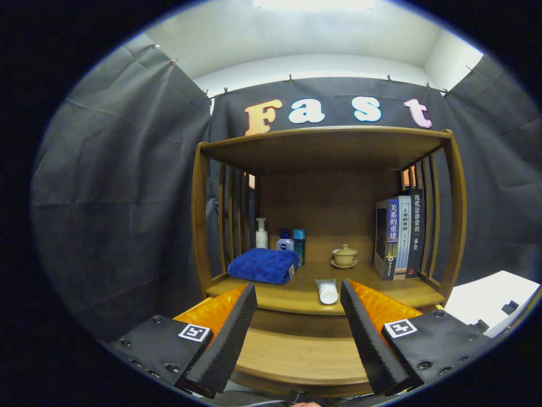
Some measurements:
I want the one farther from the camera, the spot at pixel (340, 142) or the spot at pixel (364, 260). The farther one is the spot at pixel (364, 260).
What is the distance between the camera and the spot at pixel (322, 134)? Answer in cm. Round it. It's 36 centimeters away.
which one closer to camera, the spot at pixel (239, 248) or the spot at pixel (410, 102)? I'd say the spot at pixel (239, 248).
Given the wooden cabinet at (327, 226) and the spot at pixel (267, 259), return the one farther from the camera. The wooden cabinet at (327, 226) is further.
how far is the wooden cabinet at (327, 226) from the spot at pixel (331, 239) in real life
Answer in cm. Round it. Roughly 7 centimeters in a straight line.
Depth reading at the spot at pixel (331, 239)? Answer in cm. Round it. That's 70 centimeters.
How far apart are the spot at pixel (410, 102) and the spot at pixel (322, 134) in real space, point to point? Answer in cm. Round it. Somewhere around 137 centimeters.
